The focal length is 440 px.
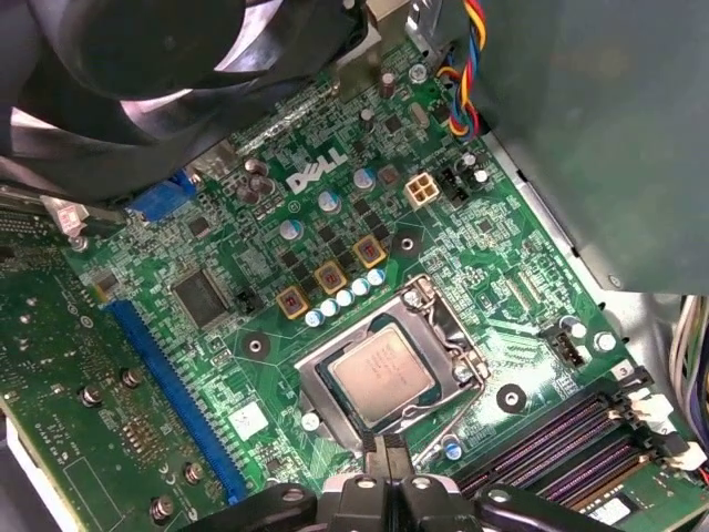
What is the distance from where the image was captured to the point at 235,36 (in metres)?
0.097

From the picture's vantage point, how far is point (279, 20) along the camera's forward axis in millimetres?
120

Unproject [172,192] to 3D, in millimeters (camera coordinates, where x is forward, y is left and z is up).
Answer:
(173, 72, 31)

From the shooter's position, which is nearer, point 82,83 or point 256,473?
point 82,83

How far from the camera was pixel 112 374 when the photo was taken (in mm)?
151

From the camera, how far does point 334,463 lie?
179 mm

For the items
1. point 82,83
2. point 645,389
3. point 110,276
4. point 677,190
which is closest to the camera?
point 82,83

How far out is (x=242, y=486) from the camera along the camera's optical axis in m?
0.175

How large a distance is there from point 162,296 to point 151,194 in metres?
0.044

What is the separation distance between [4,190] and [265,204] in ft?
0.293

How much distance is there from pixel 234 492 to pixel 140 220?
118mm

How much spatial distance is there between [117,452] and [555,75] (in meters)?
0.173

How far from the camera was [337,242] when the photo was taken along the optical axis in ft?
0.592

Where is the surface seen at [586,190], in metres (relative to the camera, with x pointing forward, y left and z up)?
(0.150, -0.080, 0.028)

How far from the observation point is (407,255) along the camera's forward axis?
179 mm

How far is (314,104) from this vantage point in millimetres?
182
